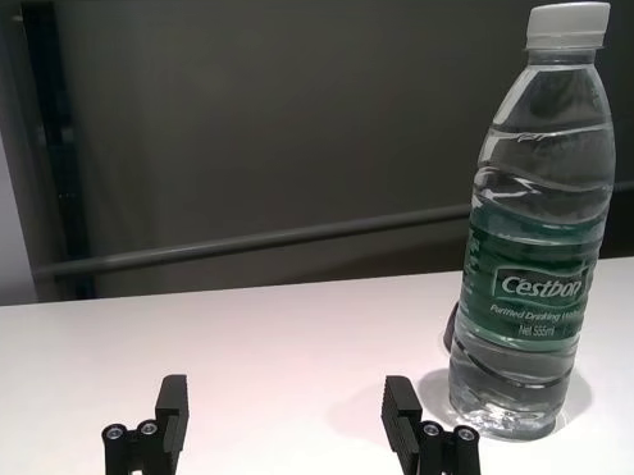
Input: length the bottle near (533, 241) please
(in centimetres) A rough figure will do.
Output: About 22 cm
Input: How far into the scene is the bottle near (533, 241), counting from the camera, in centimetres? A rough figure will do.
Output: About 24 cm
